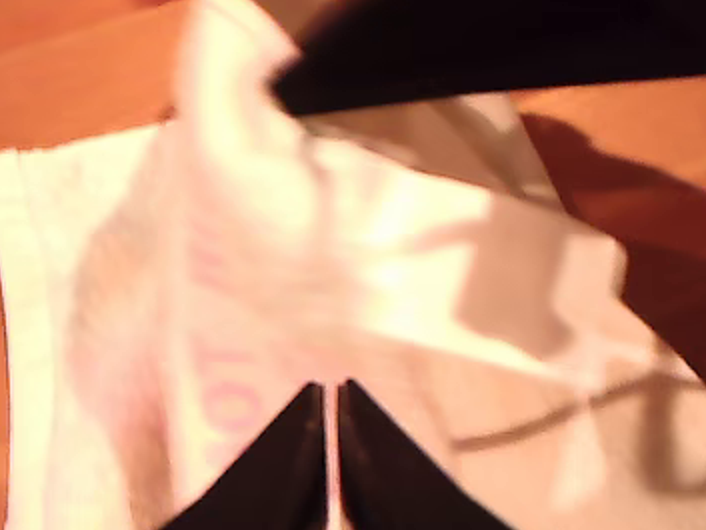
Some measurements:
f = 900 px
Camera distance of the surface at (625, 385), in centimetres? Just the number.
28.9
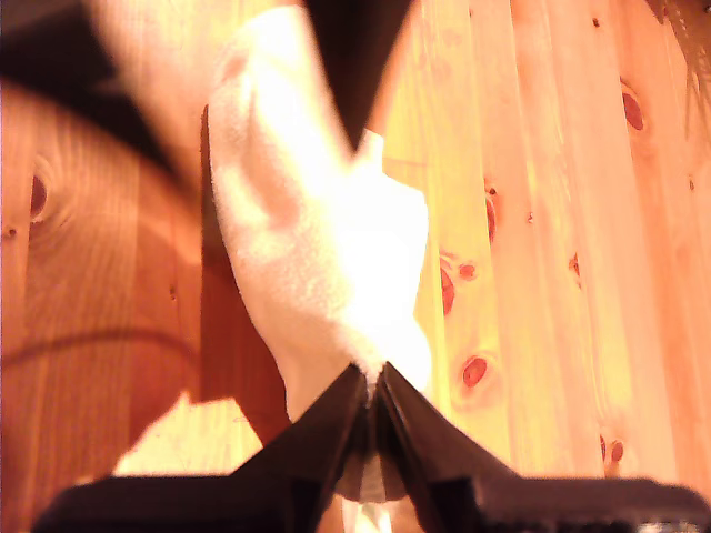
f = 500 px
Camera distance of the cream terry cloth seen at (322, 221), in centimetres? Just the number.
14.9
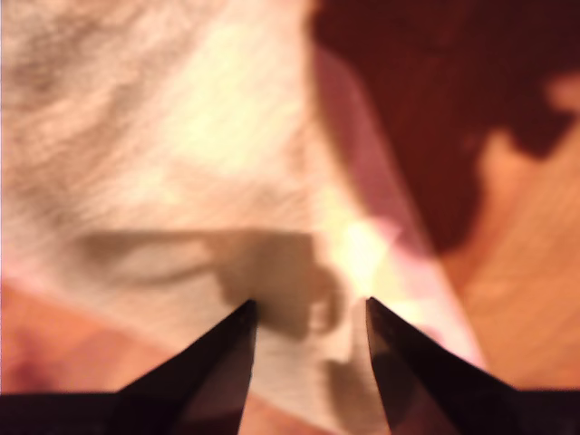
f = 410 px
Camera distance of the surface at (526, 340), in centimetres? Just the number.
14.4
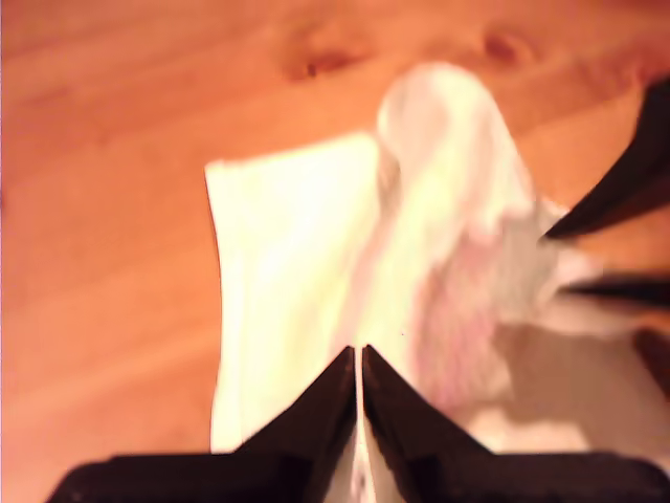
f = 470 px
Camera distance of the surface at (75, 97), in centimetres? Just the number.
32.3
